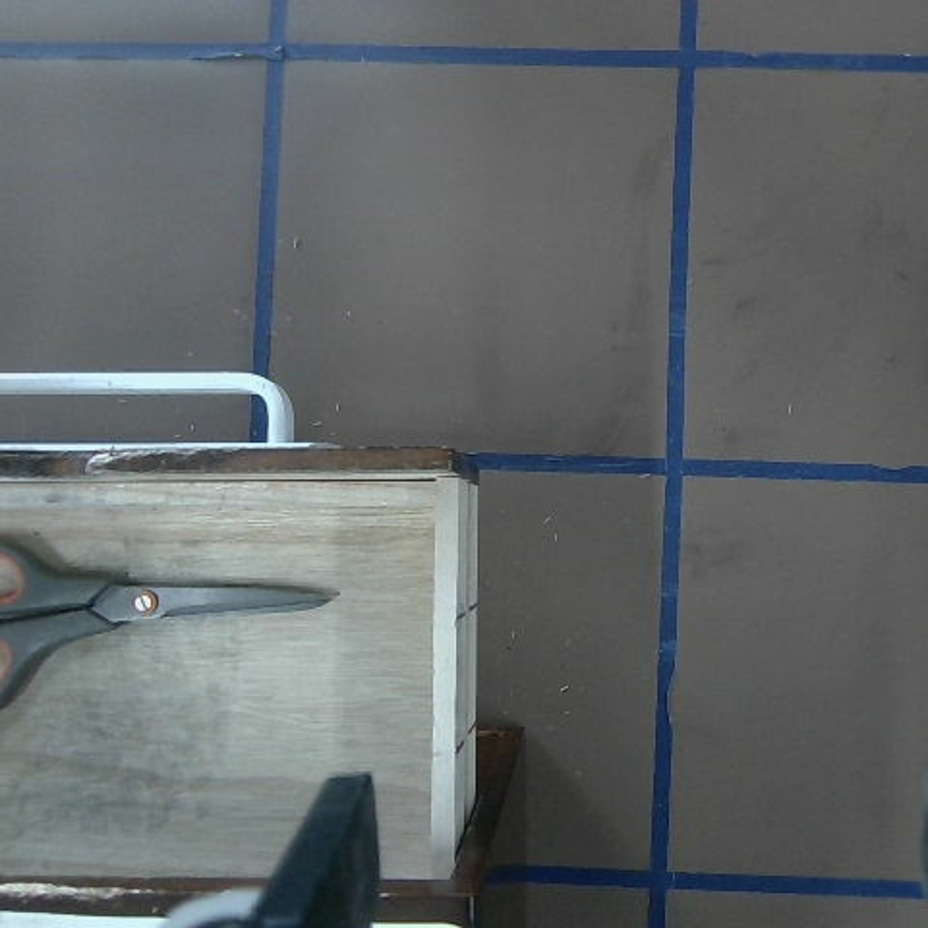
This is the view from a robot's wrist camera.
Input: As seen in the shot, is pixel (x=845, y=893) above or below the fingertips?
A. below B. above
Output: A
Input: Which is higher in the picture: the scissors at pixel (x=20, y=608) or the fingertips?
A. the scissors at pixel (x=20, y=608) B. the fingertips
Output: A
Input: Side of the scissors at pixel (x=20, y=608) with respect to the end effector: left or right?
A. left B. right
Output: A
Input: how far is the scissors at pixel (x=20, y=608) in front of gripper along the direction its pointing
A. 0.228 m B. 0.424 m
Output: A
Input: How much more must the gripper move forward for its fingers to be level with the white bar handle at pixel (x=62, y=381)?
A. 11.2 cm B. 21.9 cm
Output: B
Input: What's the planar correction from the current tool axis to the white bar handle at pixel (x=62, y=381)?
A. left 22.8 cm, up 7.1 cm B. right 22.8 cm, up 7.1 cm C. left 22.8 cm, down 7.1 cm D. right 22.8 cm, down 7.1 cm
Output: A
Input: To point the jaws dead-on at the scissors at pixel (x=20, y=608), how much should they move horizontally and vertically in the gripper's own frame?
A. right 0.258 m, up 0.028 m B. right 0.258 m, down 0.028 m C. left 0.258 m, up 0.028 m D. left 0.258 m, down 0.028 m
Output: D
